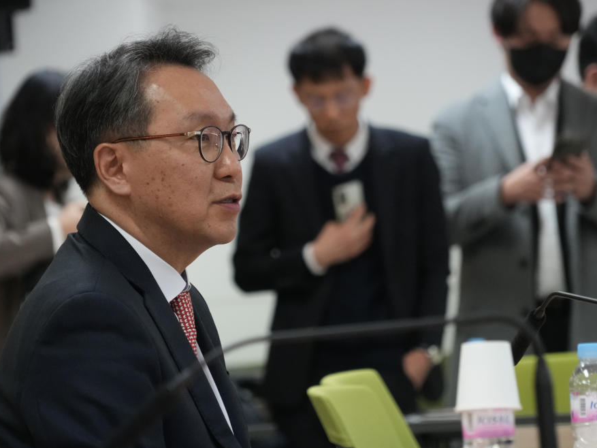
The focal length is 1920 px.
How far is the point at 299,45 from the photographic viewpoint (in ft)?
20.8

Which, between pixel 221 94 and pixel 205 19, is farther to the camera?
pixel 205 19

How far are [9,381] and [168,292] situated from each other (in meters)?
0.58

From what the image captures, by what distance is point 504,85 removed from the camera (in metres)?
6.58

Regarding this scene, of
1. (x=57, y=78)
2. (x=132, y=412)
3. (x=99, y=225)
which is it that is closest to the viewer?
(x=132, y=412)

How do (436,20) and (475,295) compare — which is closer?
(475,295)

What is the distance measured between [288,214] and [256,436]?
183 centimetres

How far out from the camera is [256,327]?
34.4 ft

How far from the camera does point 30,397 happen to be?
2625 mm

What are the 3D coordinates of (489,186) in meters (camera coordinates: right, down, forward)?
(0.60, -0.12, 6.09)

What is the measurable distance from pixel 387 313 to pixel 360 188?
17.2 inches

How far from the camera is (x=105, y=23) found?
949 centimetres

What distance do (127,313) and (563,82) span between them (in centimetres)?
398

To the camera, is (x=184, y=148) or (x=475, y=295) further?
(x=475, y=295)

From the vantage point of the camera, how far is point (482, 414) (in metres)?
2.63

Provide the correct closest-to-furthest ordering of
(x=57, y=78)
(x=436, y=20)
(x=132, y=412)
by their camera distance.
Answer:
(x=132, y=412) < (x=57, y=78) < (x=436, y=20)

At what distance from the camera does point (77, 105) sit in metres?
3.32

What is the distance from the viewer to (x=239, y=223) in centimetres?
628

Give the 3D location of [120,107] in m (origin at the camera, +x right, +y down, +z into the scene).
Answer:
(-0.30, -0.20, 3.28)

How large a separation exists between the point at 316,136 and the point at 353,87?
0.20 metres

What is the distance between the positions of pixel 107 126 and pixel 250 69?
24.6 feet

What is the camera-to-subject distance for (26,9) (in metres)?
9.43

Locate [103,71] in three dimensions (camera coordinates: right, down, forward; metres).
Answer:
(-0.34, -0.26, 3.32)
